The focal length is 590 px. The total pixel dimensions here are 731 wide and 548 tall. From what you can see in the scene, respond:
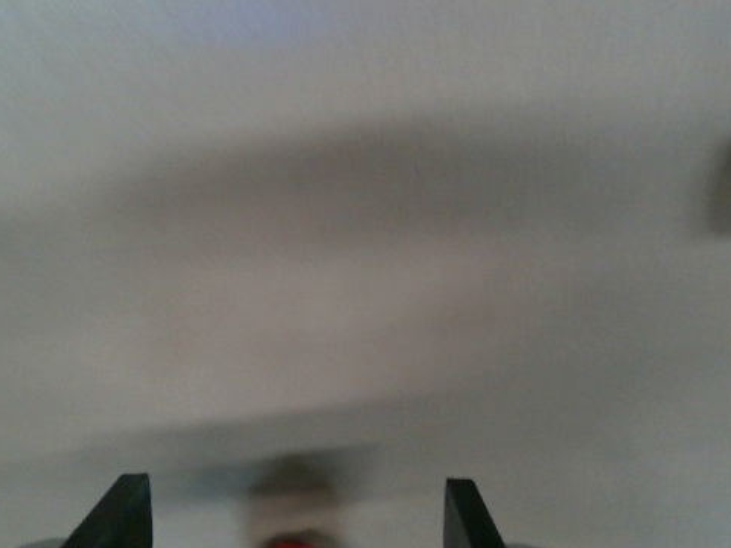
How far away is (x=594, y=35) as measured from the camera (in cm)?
14.7

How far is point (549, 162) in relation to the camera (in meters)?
0.16

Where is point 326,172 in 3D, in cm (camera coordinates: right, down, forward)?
(-1.0, -2.6, 15.0)

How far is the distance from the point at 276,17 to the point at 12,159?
0.07 metres

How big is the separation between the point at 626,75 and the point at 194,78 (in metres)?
0.11

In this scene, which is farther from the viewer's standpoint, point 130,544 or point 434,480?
point 434,480

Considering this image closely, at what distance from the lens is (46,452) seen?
0.540 ft

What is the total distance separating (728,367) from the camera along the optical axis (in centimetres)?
18.2

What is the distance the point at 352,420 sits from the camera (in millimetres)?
173

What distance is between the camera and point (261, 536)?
0.600ft

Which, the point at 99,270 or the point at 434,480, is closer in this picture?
the point at 99,270

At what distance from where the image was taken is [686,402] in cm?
18.4

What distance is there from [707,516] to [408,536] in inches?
3.99

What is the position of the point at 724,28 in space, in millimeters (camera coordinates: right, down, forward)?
(89, -61, 150)

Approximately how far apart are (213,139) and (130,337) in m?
0.06

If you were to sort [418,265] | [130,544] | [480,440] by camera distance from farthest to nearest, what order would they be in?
[480,440]
[418,265]
[130,544]

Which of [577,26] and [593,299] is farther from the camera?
[593,299]

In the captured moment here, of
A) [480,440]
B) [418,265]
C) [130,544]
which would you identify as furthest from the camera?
[480,440]

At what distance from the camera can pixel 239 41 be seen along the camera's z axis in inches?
5.41

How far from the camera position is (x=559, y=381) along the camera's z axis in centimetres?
17.7

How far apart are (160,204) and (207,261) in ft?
0.06

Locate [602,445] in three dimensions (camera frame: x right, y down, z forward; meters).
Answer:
(0.074, 0.054, 0.186)

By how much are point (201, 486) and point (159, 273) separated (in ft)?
0.22
